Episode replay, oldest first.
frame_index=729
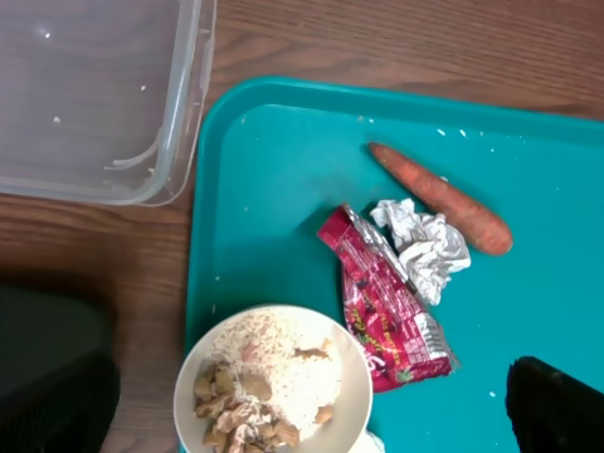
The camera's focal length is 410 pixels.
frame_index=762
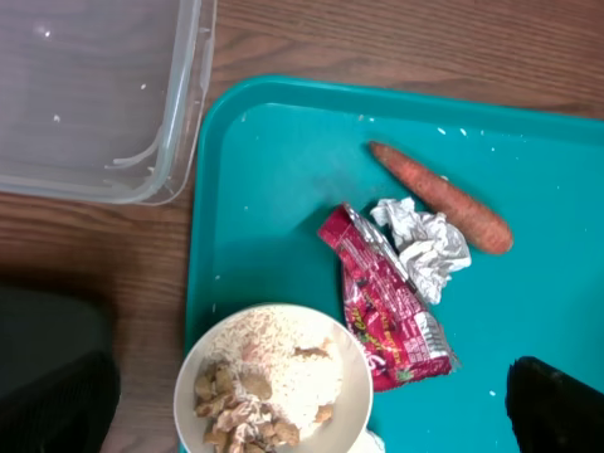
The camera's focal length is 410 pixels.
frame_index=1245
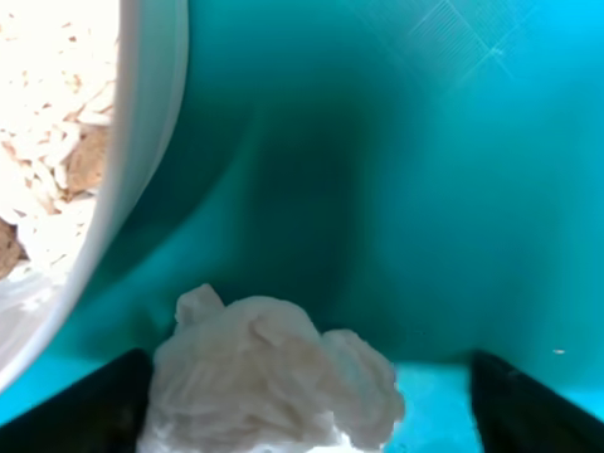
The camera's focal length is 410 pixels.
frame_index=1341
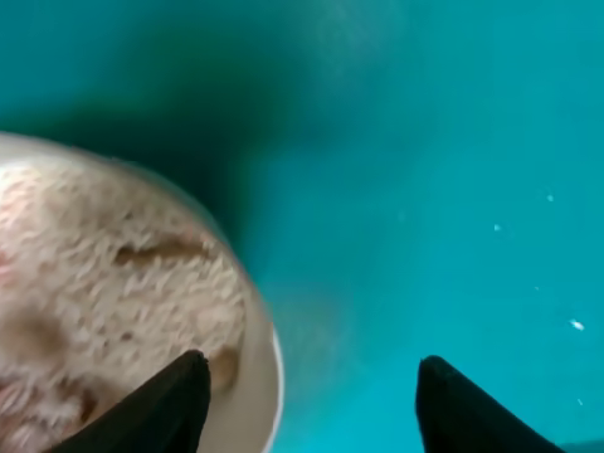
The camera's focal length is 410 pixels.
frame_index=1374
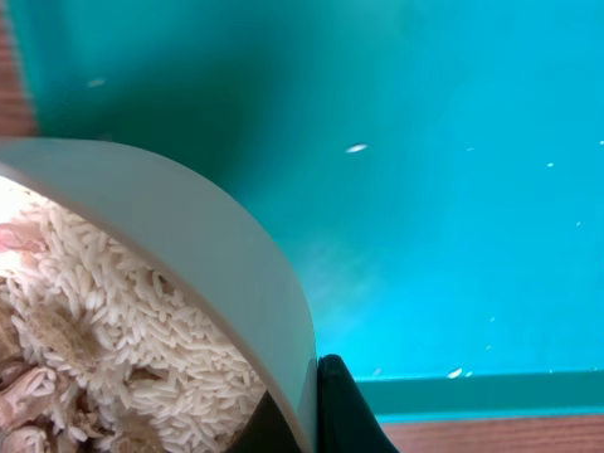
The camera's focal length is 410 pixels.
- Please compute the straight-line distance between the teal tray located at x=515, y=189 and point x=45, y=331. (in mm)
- About 178 millimetres
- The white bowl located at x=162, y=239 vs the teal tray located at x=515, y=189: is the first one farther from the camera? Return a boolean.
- False
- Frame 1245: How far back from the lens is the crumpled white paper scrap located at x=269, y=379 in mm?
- About 81 millimetres
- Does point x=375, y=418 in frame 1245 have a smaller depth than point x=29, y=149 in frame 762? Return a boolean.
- True
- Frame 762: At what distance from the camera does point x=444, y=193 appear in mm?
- About 275 millimetres
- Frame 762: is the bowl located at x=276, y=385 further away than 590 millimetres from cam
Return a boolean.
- False
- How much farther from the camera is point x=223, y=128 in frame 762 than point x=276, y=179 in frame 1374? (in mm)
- 100 millimetres
